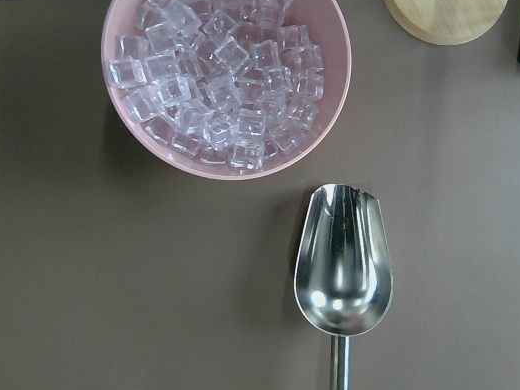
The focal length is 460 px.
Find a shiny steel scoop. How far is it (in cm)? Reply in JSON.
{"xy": [343, 267], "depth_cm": 46.4}
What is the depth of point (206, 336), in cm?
46.7
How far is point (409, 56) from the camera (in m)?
0.50
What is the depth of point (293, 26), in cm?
43.1
